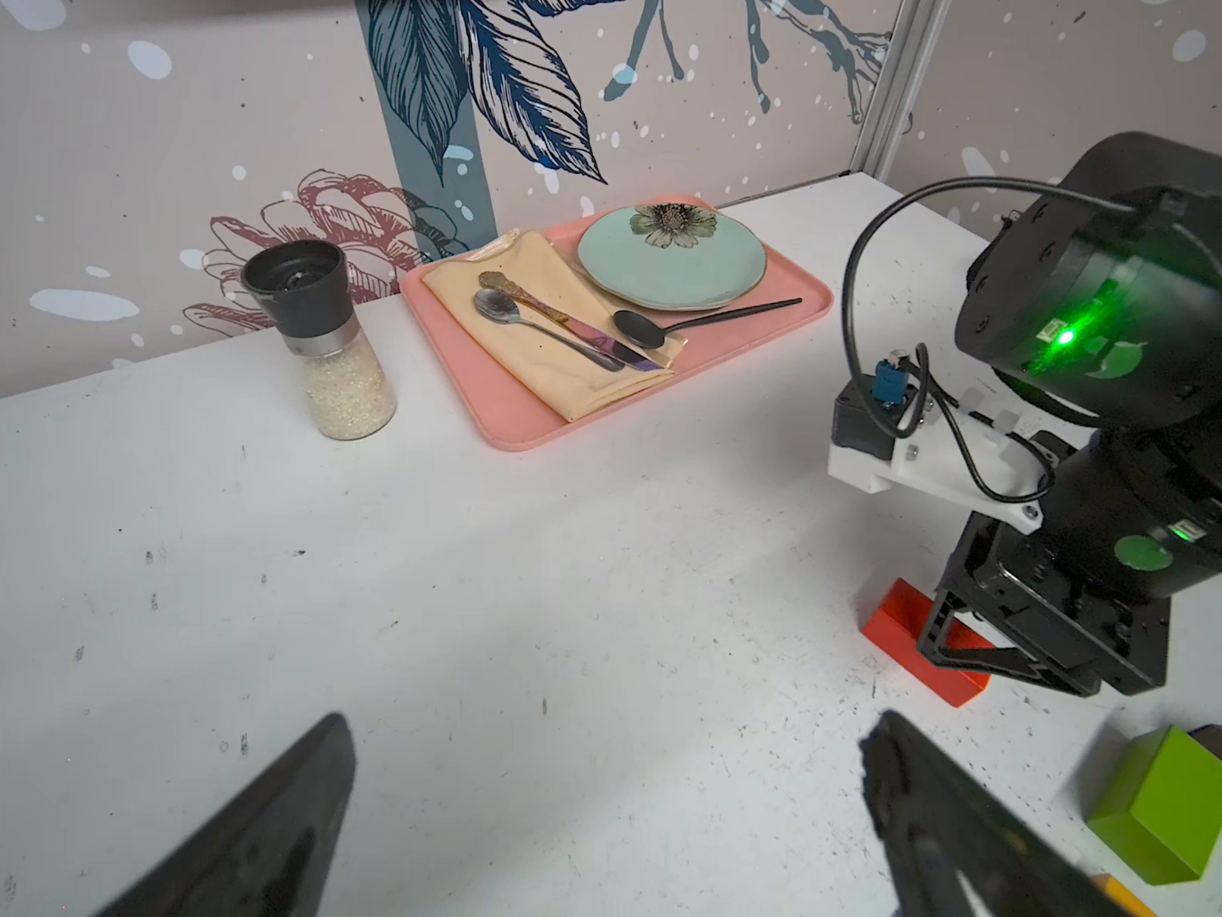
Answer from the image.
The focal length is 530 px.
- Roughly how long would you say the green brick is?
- 0.067 metres.
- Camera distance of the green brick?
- 0.245 metres.
